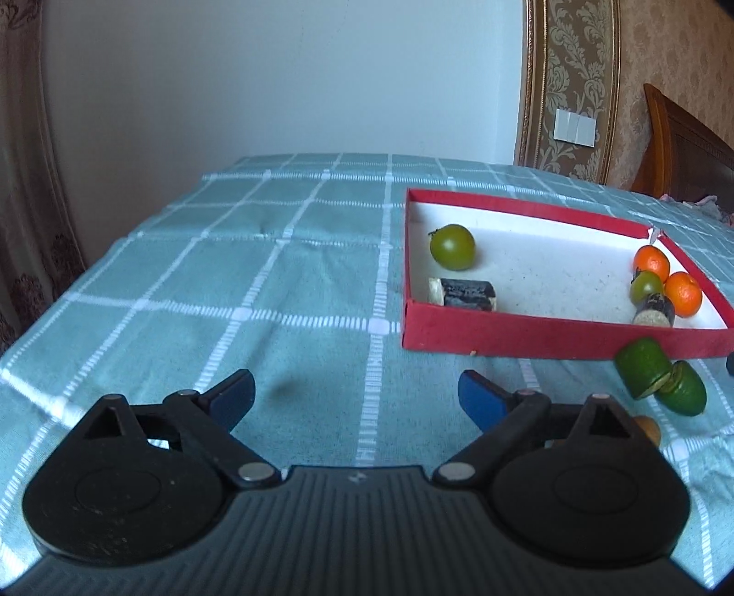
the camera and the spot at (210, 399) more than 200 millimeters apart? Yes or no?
No
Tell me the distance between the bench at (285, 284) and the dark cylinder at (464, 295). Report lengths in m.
Just about 0.132 meters.
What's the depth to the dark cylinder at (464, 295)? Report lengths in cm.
It's about 17.7 centimeters away.
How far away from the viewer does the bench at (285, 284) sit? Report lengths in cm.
Estimated at 24.9 centimeters.
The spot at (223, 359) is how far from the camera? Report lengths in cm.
The spot at (223, 359) sits about 18.4 centimeters away.
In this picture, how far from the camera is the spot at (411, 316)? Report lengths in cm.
17.6 centimeters or so.
